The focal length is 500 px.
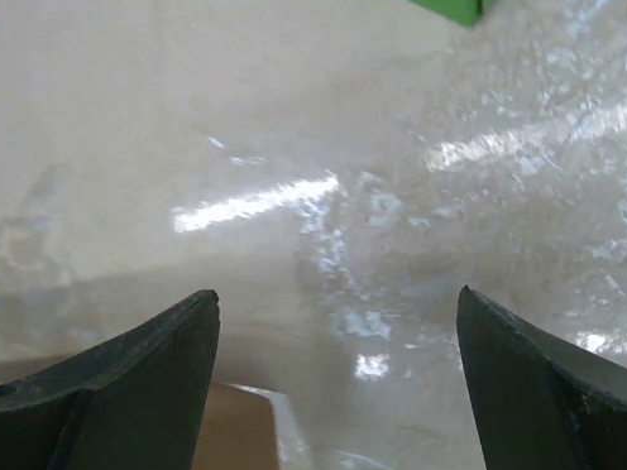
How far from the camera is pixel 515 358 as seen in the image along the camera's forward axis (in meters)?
0.10

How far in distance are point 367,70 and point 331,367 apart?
0.438 ft

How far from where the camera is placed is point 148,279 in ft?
0.87

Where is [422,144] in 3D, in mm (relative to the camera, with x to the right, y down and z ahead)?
(46, -38, 206)

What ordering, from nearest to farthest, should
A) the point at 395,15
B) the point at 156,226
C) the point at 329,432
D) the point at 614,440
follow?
the point at 614,440 < the point at 395,15 < the point at 329,432 < the point at 156,226

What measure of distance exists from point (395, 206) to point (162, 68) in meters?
0.14

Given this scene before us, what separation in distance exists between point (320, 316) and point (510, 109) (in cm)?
12.0

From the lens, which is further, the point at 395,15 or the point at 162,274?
the point at 162,274

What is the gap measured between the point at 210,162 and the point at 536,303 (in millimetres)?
161

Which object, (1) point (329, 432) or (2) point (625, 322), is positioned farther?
(1) point (329, 432)

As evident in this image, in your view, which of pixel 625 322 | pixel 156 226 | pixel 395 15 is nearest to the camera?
pixel 625 322

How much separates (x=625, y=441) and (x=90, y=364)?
0.08 metres

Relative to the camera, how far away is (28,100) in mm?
286

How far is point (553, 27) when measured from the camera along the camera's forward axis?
0.602 feet

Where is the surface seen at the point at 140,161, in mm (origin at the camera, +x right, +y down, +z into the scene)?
(-88, -38, 260)

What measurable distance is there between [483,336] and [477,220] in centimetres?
9.0

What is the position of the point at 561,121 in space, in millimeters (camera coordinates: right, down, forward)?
(95, -43, 185)

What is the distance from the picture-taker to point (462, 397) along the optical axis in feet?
0.68

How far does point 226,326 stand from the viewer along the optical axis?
249mm

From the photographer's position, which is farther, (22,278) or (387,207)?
(22,278)

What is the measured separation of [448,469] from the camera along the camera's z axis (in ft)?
0.70

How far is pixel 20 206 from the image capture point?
0.29 metres

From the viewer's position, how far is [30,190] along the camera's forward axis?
291mm
